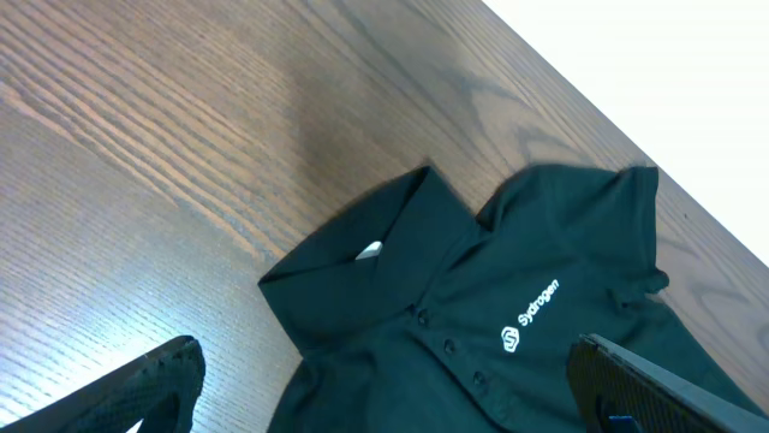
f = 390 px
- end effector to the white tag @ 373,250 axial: 231 millimeters
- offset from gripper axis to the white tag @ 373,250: Left 13 millimeters and down 109 millimeters
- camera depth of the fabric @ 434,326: 359 millimeters
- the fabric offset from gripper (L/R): Right 43 millimeters
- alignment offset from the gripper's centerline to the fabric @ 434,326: Right 43 millimeters and down 176 millimeters
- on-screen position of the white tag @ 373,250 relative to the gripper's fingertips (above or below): Above
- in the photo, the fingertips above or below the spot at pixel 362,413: Above
